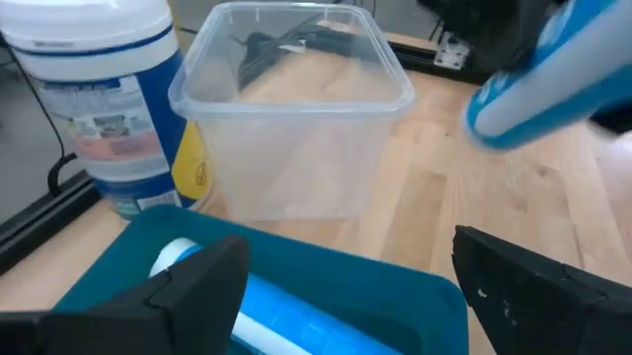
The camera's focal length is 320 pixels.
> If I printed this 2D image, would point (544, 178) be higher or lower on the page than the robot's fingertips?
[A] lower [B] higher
B
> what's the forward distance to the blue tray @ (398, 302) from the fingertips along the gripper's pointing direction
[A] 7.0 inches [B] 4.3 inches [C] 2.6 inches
B
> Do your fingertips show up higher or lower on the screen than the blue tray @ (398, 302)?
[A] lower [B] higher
B
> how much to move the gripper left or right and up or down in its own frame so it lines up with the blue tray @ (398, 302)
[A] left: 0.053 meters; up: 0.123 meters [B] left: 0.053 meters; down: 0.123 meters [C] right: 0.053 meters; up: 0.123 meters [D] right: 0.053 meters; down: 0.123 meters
D
